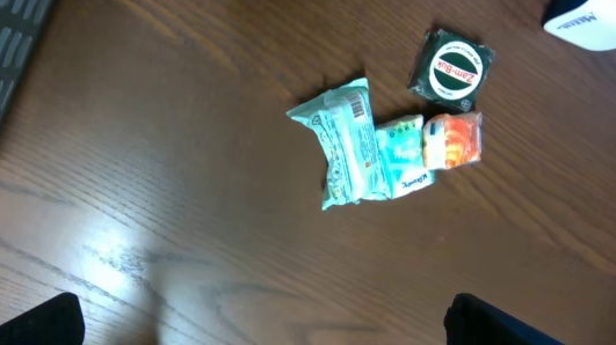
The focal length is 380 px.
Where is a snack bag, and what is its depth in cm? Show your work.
Position in the image: (453, 147)
Edges: (424, 140), (480, 140)
Span in pixels = 480 - 424 = 56 px
True span ~ 5.8 cm
Distance = focal length * true span / span in pixels = 380 * 5.8 / 56 = 39.4 cm
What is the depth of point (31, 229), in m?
0.349
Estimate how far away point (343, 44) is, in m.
0.369
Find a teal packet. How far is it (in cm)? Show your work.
Position in the image: (337, 114)
Edges: (326, 92), (347, 202)
Span in pixels = sqrt((347 - 326)**2 + (202 - 92)**2) = 112 px
True span ~ 10.7 cm
Distance = focal length * true span / span in pixels = 380 * 10.7 / 112 = 36.3 cm
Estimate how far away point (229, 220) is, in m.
0.383
